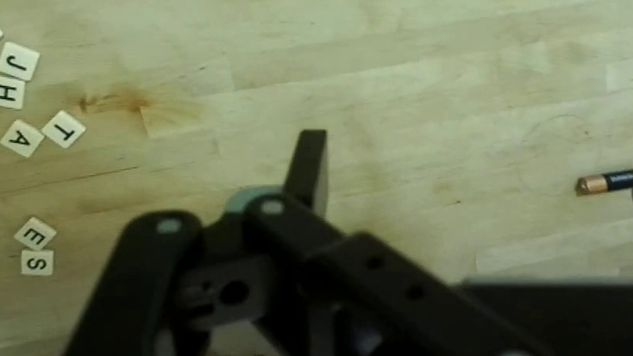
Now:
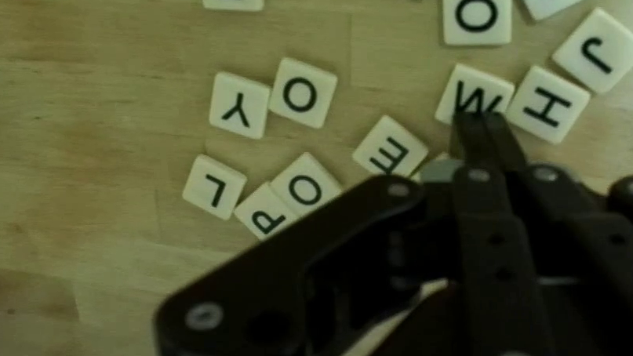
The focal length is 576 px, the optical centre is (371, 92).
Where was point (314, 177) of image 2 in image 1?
out of view
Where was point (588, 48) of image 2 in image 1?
[11, 61]
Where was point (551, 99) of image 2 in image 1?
[5, 88]
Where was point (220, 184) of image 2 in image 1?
out of view
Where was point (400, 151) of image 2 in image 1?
out of view
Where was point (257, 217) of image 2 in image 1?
out of view
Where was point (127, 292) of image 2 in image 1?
out of view
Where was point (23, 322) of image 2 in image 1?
out of view
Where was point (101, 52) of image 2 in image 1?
out of view
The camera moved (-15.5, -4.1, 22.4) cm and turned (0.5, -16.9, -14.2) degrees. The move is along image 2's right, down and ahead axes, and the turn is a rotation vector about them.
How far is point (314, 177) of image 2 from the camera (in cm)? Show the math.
Match in image 1: out of view, so can't triangulate
Estimated depth ≈ 19.1 cm
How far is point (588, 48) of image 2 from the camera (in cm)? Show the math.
Match in image 1: (11, 61)
Lens distortion: small
Corrected for the turn = (11, 61) rotated by (-0.5, 16.9, 14.2) degrees = (229, 12)
Disparity in x = 229 - 588 = -359 px
Pixels from centre = 229 - 371 = -142 px
Depth = (focal length * move right - pixels from centre * move ahead) / disparity = (576 * (-15.5) - (-142) * 22.4) / (-359) = (-8928 - (-3180.8)) / (-359) = -5747.2 / (-359) = 16.0 cm
